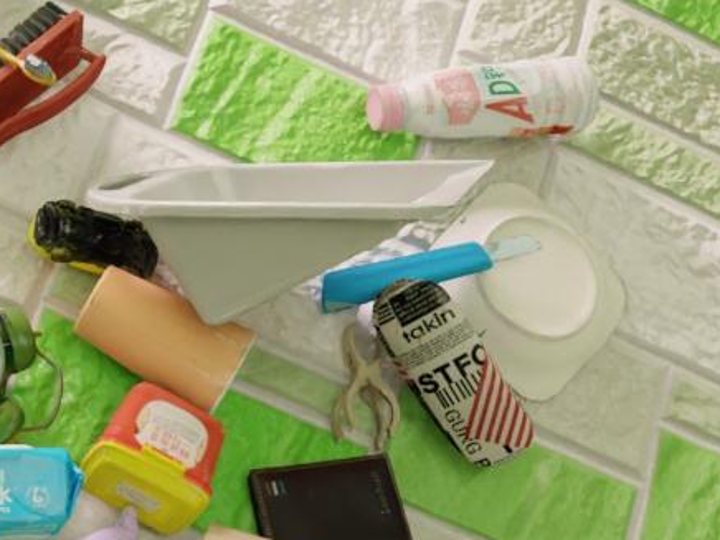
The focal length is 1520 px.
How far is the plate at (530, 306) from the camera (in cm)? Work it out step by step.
Edge pixels: (452, 221), (590, 360)
Real size ~ 16.4 cm
Size in the image = sqrt((590 - 452)**2 + (360 - 221)**2) = 196 px
Distance = focal length * real size / size in the image = 1520 * 16.4 / 196 = 127.2 cm
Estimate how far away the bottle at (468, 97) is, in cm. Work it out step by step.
Edge pixels: (366, 104), (597, 94)
Real size ~ 19.9 cm
Size in the image = sqrt((597 - 366)**2 + (104 - 94)**2) = 231 px
Distance = focal length * real size / size in the image = 1520 * 19.9 / 231 = 130.9 cm
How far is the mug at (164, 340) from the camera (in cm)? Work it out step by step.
Edge pixels: (87, 300), (236, 375)
Real size ~ 12.5 cm
Size in the image = sqrt((236 - 87)**2 + (375 - 300)**2) = 167 px
Distance = focal length * real size / size in the image = 1520 * 12.5 / 167 = 113.8 cm
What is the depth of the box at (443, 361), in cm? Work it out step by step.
Edge pixels: (394, 283), (511, 459)
Real size ~ 16.7 cm
Size in the image = sqrt((511 - 394)**2 + (459 - 283)**2) = 211 px
Distance = focal length * real size / size in the image = 1520 * 16.7 / 211 = 120.3 cm
